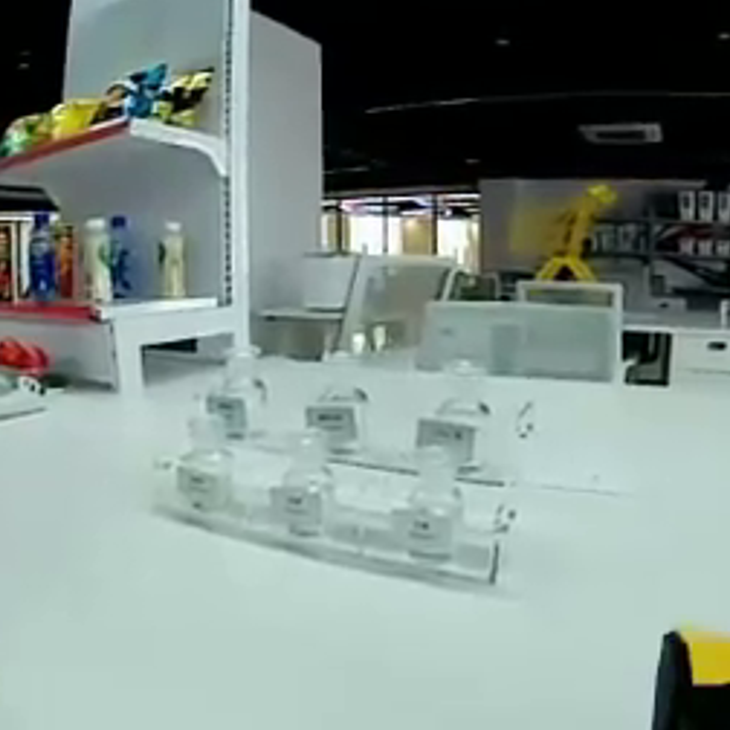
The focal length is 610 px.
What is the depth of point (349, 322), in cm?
174.5
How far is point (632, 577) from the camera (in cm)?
41.6
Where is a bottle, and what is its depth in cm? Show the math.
Location: (430, 517)
Opposite edges: (433, 450), (433, 560)
Span in pixels = 560 - 450 = 110 px
True span ≈ 8.8 cm
Distance from the camera = focal length · true span / span in pixels = 610 · 8.8 / 110 = 48.8 cm
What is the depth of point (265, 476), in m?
0.54
